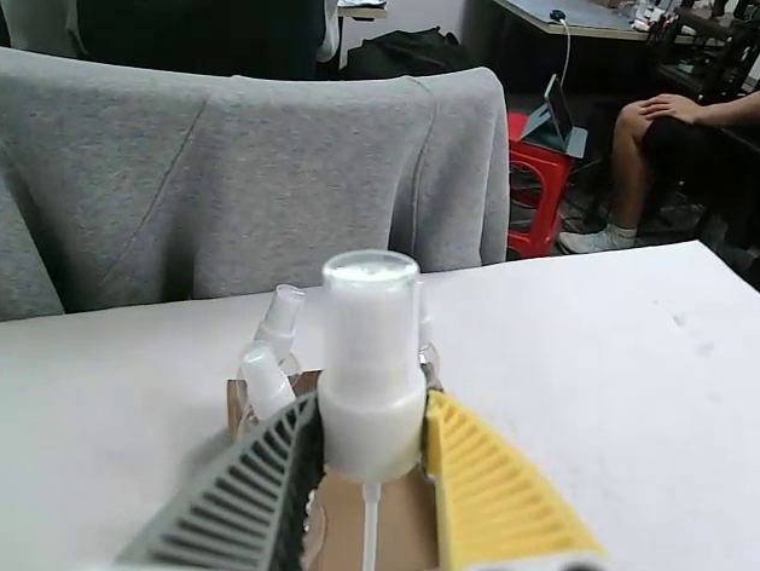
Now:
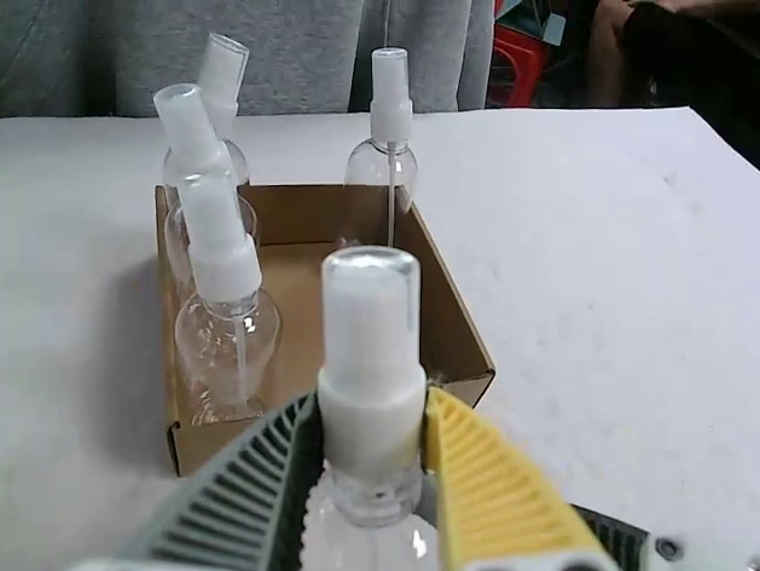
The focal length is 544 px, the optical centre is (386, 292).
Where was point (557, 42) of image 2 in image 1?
[580, 155]
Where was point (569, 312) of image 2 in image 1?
[590, 464]
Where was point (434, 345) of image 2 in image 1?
hidden
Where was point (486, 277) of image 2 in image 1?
[511, 432]
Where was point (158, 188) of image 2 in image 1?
[230, 381]
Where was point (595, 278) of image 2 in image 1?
[613, 428]
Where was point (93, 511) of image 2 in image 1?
out of view
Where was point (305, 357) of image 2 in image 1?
[353, 522]
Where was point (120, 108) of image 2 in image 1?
[197, 293]
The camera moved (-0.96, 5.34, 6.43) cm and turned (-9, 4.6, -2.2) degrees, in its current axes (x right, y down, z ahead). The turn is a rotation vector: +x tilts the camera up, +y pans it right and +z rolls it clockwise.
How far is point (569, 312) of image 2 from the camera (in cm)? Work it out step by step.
In image 1: (590, 464)
Lens distortion: small
Corrected for the turn = (590, 464) rotated by (9, -4.6, 2.2) degrees = (530, 377)
Disparity in y = 377 - 312 = 65 px
Pixels from centre = 377 - 292 = 85 px
Depth = (focal length × move down - pixels from centre × move ahead) / disparity = (544 × 5.34 - 85 × 6.43) / 65 = (2904.96 - 546.55) / 65 = 2358.41 / 65 = 36.3 cm
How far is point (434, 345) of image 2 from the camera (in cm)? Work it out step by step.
In image 1: hidden, so can't triangulate
Estimated depth ≈ 30.7 cm
